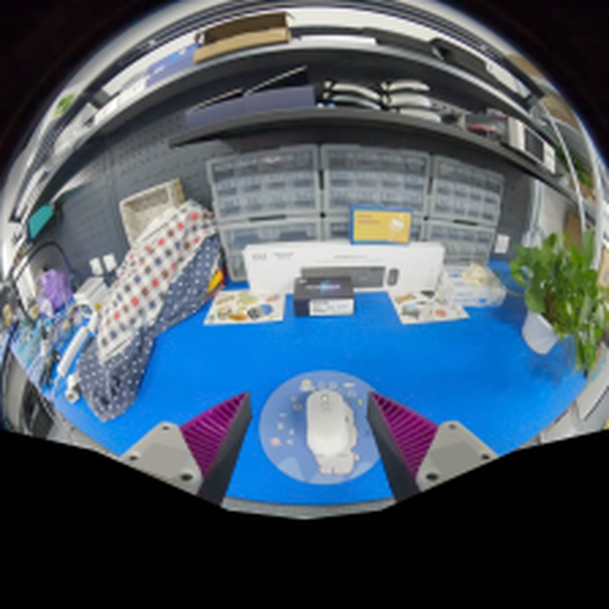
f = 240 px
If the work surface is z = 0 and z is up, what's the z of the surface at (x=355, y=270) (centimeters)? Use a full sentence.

The surface at (x=355, y=270) is 7.3 cm above the work surface.

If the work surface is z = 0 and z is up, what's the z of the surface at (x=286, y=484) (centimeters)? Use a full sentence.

The surface at (x=286, y=484) is 0.0 cm above the work surface.

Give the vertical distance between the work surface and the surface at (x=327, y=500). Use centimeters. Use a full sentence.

Relative to the work surface, the height of the surface at (x=327, y=500) is 0.0 cm.

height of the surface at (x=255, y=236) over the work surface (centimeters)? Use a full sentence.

The surface at (x=255, y=236) is 15.1 cm above the work surface.

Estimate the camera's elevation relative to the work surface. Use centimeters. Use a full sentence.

The camera is 37.6 cm above the work surface.

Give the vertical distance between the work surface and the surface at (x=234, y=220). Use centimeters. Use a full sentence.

The surface at (x=234, y=220) is 20.5 cm above the work surface.

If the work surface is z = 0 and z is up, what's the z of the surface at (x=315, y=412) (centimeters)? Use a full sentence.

Measured up from the work surface, the surface at (x=315, y=412) is at 4.1 cm.

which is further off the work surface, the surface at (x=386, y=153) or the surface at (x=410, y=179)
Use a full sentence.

Of the surface at (x=386, y=153) and the surface at (x=410, y=179), the surface at (x=386, y=153) is higher.

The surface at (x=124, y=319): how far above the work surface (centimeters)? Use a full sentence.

Relative to the work surface, the height of the surface at (x=124, y=319) is 8.9 cm.

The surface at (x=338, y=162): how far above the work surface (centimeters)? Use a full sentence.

Relative to the work surface, the height of the surface at (x=338, y=162) is 33.6 cm.

